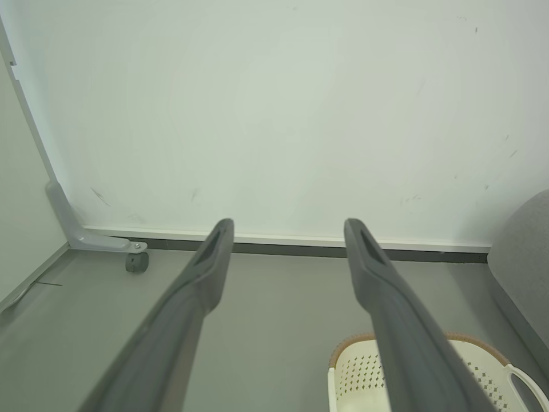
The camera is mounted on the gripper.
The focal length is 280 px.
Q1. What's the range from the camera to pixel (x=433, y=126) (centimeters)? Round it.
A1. ~61 centimeters

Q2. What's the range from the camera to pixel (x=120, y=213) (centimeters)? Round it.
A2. ~78 centimeters

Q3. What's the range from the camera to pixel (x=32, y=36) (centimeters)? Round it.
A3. ~58 centimeters

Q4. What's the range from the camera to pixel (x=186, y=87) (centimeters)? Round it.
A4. ~61 centimeters

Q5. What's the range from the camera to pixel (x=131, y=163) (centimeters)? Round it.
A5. ~71 centimeters

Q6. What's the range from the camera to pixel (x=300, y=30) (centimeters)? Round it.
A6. ~54 centimeters

